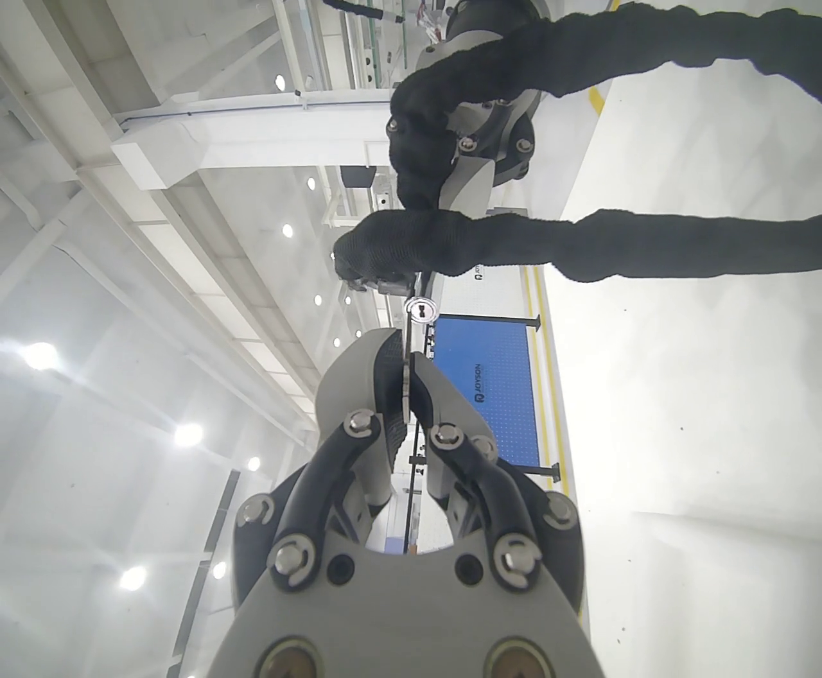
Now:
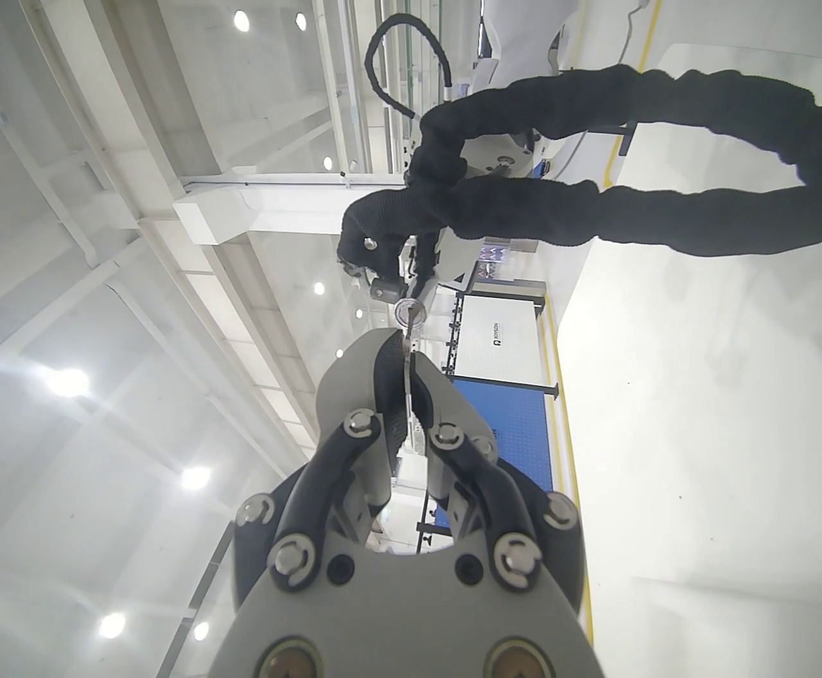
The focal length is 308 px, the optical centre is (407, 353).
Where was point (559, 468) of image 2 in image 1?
[541, 397]
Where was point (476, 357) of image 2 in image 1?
[458, 293]
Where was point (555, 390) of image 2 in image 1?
[537, 322]
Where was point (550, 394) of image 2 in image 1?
[532, 326]
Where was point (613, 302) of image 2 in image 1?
hidden
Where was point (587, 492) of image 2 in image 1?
[575, 421]
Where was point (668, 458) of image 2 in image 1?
[665, 389]
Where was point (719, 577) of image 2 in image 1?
[721, 510]
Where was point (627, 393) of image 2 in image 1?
[620, 322]
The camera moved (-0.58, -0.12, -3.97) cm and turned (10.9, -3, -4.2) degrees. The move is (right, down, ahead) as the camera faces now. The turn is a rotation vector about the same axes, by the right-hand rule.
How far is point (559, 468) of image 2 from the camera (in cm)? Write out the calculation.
Same point in image 1: (541, 397)
Lens distortion: small
Without the rotation = (541, 397) rotated by (-10.9, 3, 4.2) degrees = (562, 472)
Shift in y = 472 - 468 = 4 px, too small to triangulate
Estimated depth ≈ 264.1 cm
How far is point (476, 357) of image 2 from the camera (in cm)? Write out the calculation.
Same point in image 1: (458, 293)
Lens distortion: small
Without the rotation = (458, 293) rotated by (-10.9, 3, 4.2) degrees = (476, 356)
Shift in y = 356 - 357 = -1 px, too small to triangulate
Estimated depth ≈ 335.4 cm
